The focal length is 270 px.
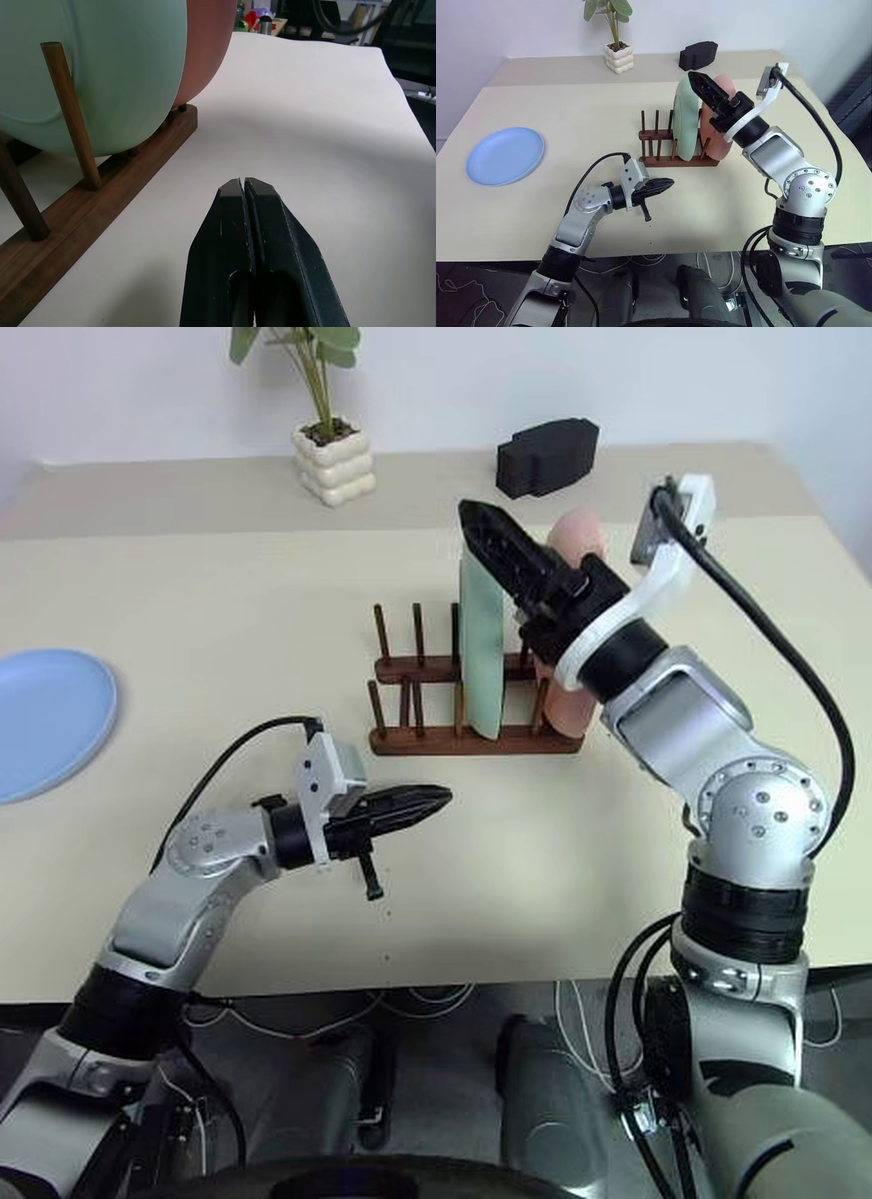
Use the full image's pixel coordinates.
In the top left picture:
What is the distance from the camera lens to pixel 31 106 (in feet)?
0.464

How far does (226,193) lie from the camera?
82 mm

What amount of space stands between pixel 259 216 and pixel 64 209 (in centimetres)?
11.3

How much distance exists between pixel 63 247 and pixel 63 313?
28mm

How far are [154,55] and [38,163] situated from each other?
0.136 metres

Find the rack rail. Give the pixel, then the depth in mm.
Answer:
[103, 198], 147 mm

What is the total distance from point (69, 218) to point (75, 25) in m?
0.089

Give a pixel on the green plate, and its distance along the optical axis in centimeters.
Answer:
[116,67], 11.8 centimeters

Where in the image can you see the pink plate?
[204,40]

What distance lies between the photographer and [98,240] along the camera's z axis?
0.145 metres

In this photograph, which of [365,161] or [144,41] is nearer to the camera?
[144,41]

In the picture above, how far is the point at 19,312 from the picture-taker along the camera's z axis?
0.109 m

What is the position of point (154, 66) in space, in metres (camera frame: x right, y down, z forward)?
(-0.029, -0.045, 0.125)

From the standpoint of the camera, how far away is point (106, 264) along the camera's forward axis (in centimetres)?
13.4

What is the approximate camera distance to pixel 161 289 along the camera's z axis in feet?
0.410

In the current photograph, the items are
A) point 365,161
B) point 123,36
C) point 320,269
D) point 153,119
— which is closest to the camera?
point 320,269

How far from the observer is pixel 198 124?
0.838 feet

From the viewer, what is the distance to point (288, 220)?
0.071m

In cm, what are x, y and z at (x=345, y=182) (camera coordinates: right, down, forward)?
(9.3, 1.3, 19.7)

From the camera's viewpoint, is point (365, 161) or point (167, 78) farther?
point (365, 161)
